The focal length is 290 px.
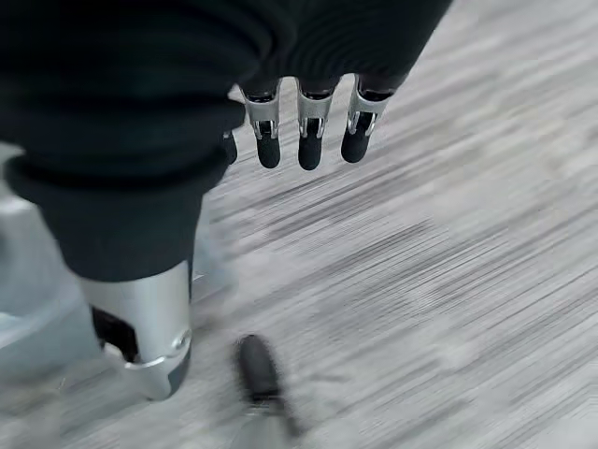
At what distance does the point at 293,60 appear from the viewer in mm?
82

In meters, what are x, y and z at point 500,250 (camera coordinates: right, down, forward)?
(0.413, 0.025, 0.565)

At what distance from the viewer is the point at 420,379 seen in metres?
0.50

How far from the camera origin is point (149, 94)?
0.147 ft

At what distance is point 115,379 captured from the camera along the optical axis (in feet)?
1.63

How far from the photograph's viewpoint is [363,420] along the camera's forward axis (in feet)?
1.59

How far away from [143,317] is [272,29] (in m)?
0.07

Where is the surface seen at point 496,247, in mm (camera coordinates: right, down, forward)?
(407, 19, 568)

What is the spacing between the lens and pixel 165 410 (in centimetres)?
49.0

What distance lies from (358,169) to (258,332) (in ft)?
1.30

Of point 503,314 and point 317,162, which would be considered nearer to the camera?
point 317,162

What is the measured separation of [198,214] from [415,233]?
1.947ft

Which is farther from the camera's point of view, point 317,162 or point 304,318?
point 304,318

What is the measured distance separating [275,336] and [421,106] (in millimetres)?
599

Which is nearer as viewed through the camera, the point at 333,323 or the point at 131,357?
the point at 131,357

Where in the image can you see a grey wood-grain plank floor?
[448, 282]

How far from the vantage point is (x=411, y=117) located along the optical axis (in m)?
0.67

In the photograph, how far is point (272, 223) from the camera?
1.978 ft
